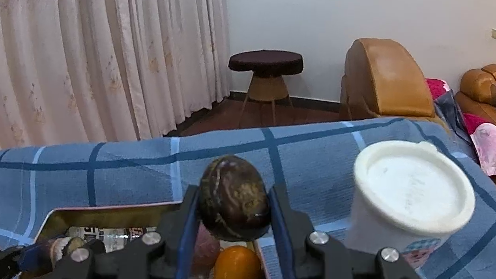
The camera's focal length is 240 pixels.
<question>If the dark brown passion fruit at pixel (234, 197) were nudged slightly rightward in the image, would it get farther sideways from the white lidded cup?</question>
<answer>no</answer>
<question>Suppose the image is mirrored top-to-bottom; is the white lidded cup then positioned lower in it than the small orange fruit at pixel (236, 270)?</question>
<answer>yes</answer>
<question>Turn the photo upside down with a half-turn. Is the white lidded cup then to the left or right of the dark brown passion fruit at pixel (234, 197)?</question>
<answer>left</answer>
